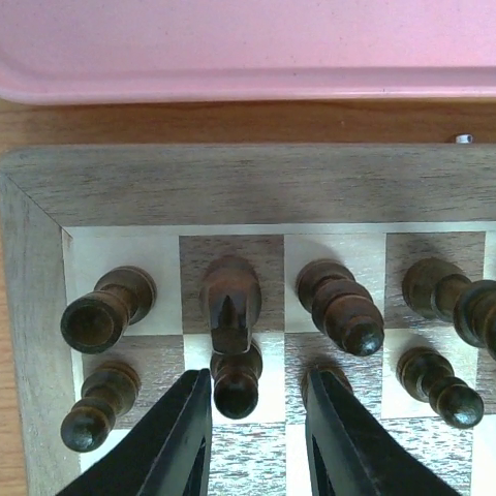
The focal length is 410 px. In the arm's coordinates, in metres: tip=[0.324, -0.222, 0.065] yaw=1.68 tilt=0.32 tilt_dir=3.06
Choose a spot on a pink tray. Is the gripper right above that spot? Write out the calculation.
Pink tray: at (26, 51)
Spot straight below the gripper: (259, 389)
Error right in the picture: about -0.072 m
Error up in the picture: about 0.094 m
Picture right, in the arm's axes = (cos(yaw), sin(yaw)) = (cos(1.68), sin(1.68)) = (-0.109, 0.994)
Picture up, in the arm's axes = (-sin(yaw), cos(yaw)) = (-0.994, -0.109)
Move = error right * picture right + error up * picture up = -0.072 * (-0.109, 0.994) + 0.094 * (-0.994, -0.109) = (-0.086, -0.082) m
Goal = tip + move = (0.324, -0.222) + (-0.086, -0.082) = (0.238, -0.304) m
Length of the move = sqrt((-0.086)^2 + (-0.082)^2) = 0.119 m
Lined up (within 0.02 m)? 0.119 >= 0.02, so no
